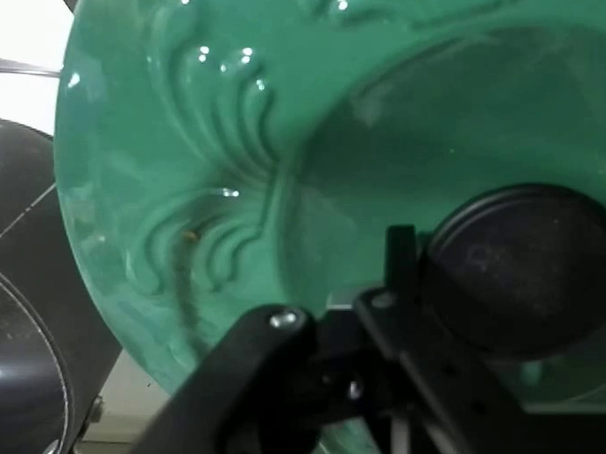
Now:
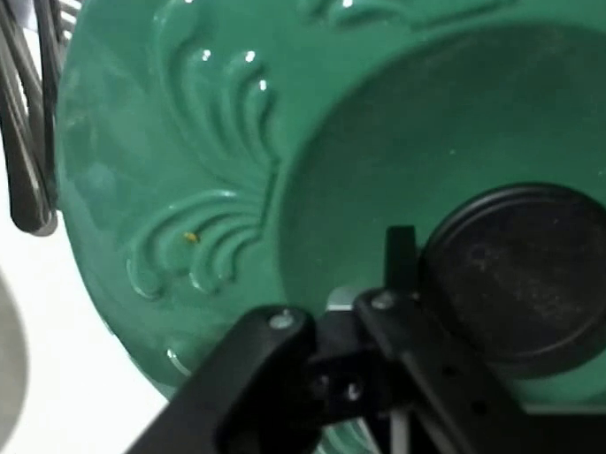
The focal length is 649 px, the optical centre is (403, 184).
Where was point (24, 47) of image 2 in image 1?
hidden
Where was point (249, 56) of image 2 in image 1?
moved
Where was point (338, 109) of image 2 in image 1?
moved
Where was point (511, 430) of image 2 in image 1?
on the gripper
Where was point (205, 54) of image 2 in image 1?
moved
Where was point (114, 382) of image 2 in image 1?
hidden
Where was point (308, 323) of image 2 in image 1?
on the gripper
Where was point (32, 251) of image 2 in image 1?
hidden
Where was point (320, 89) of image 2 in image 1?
moved
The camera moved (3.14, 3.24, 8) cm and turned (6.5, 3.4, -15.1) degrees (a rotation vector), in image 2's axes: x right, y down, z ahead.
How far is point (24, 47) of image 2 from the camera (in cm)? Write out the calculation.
In image 1: hidden, so can't triangulate
Depth by eye ≈ 26.8 cm
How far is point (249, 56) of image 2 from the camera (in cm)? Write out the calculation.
In image 1: it moved, so can't triangulate
Depth by eye ≈ 13.4 cm
